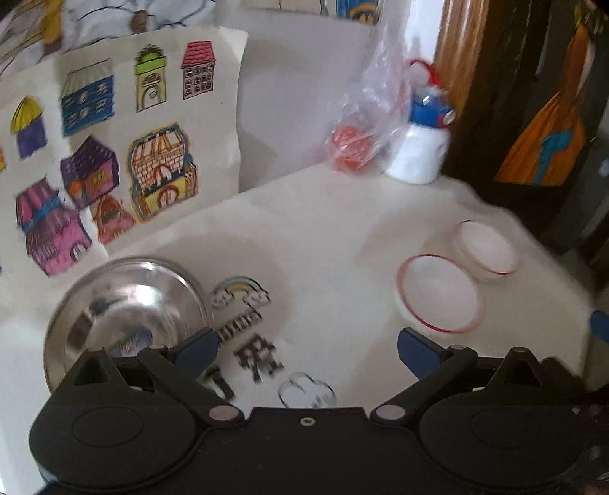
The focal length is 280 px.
> Compare the point at (486, 136) with the point at (240, 334): which one is closer to the camera?
point at (240, 334)
> How far does the camera sit from the point at (429, 404)? Give it in inches. Just the number.
2.5
> Is it the point at (485, 70) or the point at (515, 110) that's farther from the camera?
point at (515, 110)
> In this picture, how far from the camera is the point at (286, 79)? Give it in inches. Just the number.
11.9
> distance camera the point at (420, 144)
Give it in inches. Just the number.
14.3
> Straight-line distance, the point at (286, 79) to the point at (240, 334)? Give it in inches. Just the number.
11.8
> Next, the distance between the point at (420, 144) and the point at (485, 70). Give it in inches. Just the number.
9.3
> Report the point-to-point distance between the point at (486, 136) and the point at (515, 110). Give it in inches. Just the number.
4.9
